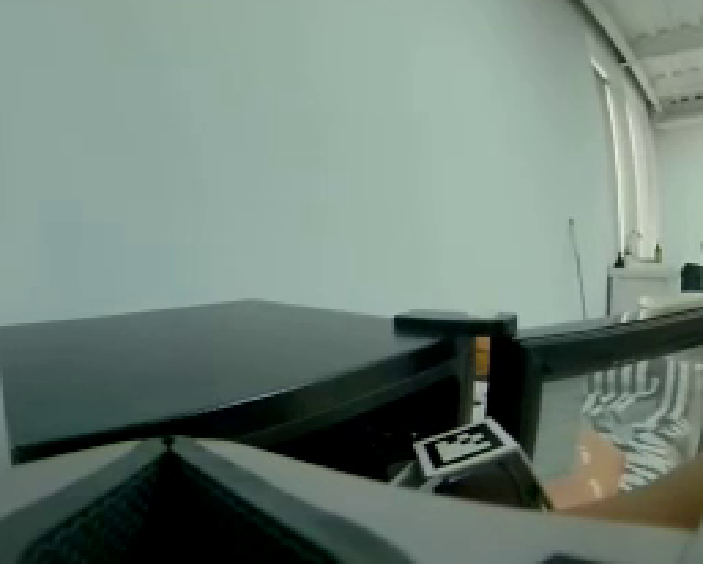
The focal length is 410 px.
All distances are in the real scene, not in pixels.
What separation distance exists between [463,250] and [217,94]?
0.968 metres

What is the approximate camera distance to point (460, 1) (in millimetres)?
1535

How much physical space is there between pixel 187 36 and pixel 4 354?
693mm

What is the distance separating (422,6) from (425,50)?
17.9cm

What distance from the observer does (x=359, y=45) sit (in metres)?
1.058

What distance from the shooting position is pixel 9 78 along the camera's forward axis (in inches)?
17.21

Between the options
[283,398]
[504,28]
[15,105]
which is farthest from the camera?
[504,28]

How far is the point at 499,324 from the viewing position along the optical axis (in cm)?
37.3

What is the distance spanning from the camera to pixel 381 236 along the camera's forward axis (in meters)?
1.109

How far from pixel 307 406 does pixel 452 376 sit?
0.176m

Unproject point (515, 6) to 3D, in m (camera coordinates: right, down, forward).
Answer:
(0.948, -1.348, 1.999)

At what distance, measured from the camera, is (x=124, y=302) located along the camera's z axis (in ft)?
2.010

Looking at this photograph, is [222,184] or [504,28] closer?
[222,184]

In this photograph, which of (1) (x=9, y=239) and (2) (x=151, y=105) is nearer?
(1) (x=9, y=239)

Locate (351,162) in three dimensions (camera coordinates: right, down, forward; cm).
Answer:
(0.9, -28.8, 102.1)

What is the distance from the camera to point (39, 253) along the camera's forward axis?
500 mm

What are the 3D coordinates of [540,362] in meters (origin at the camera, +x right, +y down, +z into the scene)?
(0.158, 0.066, 0.363)

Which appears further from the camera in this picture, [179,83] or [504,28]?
[504,28]

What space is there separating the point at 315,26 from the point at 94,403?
1027 millimetres

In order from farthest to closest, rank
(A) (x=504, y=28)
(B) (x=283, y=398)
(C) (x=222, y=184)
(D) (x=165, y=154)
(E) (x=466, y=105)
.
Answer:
(A) (x=504, y=28) → (E) (x=466, y=105) → (C) (x=222, y=184) → (D) (x=165, y=154) → (B) (x=283, y=398)

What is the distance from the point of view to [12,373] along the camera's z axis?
0.708 feet

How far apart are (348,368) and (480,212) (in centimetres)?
135.0

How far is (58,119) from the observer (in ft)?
1.660
